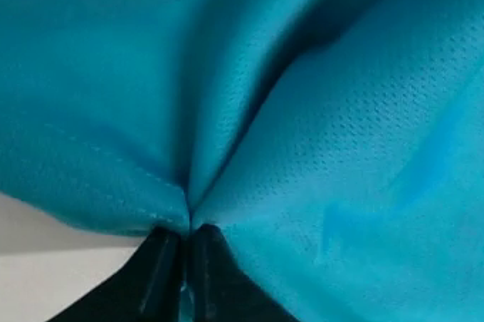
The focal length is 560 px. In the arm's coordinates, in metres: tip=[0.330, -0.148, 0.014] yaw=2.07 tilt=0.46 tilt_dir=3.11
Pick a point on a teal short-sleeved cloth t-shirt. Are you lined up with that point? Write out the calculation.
Teal short-sleeved cloth t-shirt: pixel (363, 49)
Going straight down, the gripper lands at: (185, 235)
Error right in the image ≈ 0.043 m
Error up in the image ≈ 0.048 m
Image right, in the arm's axes = (cos(yaw), sin(yaw)) = (cos(2.07), sin(2.07)) = (-0.479, 0.878)
Image up, in the arm's axes = (-sin(yaw), cos(yaw)) = (-0.878, -0.479)
Move = error right · image right + error up · image up = 0.043 · (-0.479, 0.878) + 0.048 · (-0.878, -0.479) = (-0.063, 0.015) m
New position = tip + move = (0.330, -0.148) + (-0.063, 0.015) = (0.267, -0.133) m
Length of the move = √((-0.063)² + 0.015²) = 0.065 m
Lined up (within 0.02 m)? 0.065 ≥ 0.02, so no
